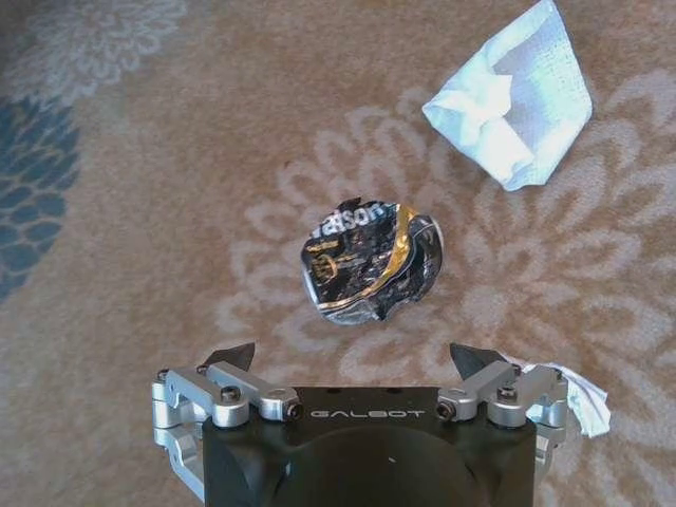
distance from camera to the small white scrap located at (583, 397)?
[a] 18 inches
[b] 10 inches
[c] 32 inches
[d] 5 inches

[b]

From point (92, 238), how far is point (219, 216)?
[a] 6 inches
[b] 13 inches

[a]

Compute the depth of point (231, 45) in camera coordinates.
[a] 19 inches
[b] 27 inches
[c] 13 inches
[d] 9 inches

[a]

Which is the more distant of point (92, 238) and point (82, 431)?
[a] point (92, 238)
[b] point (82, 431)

[a]

